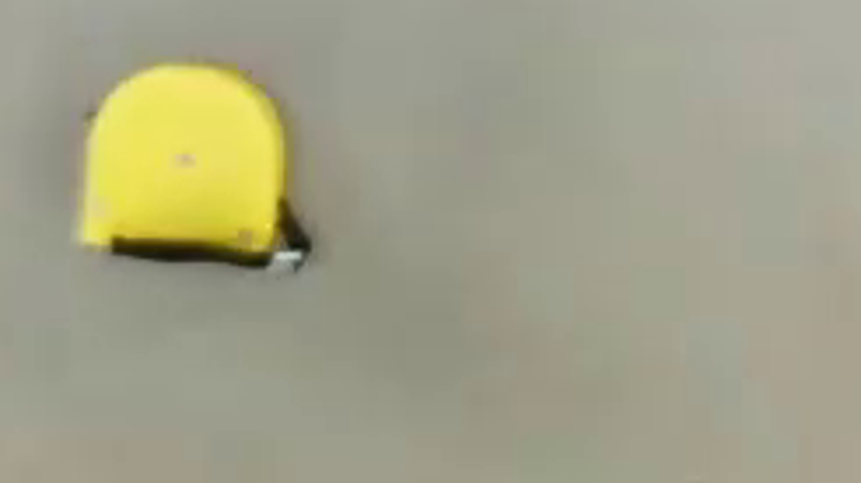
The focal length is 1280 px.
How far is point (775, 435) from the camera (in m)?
0.386
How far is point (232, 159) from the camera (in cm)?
36.8
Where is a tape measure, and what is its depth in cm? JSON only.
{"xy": [183, 166], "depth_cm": 36.9}
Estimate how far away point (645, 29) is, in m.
0.376
